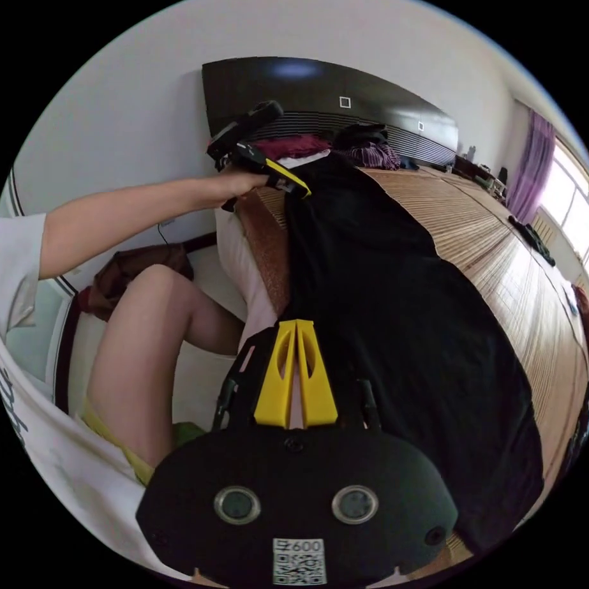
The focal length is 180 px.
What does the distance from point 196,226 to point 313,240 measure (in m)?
1.333

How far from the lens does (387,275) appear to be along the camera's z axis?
0.933 feet

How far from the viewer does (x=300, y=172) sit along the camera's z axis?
45.9cm

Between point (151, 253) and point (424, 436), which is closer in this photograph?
point (424, 436)

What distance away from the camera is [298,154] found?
60.3cm

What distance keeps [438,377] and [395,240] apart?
268mm

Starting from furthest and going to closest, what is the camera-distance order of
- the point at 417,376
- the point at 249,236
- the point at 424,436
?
the point at 249,236 > the point at 417,376 > the point at 424,436

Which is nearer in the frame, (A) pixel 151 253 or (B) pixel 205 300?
(B) pixel 205 300

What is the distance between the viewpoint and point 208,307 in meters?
0.481

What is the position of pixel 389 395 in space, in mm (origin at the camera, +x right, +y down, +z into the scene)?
(111, 115, 172)

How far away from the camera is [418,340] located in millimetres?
214

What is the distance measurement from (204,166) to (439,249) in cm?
134.1

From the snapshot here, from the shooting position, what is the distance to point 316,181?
436 millimetres

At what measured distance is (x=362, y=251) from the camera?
316 millimetres

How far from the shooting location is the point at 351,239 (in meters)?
0.332

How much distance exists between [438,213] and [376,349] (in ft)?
1.962

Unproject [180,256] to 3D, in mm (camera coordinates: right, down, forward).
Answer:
(-833, -281, 1150)

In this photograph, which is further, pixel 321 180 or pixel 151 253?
pixel 151 253

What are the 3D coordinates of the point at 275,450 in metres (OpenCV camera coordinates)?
(-0.005, 0.046, 0.041)

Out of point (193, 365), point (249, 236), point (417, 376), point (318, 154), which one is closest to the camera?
point (417, 376)

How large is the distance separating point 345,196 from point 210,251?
1.301m

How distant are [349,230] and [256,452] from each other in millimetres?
372

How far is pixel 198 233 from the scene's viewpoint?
131.8 centimetres
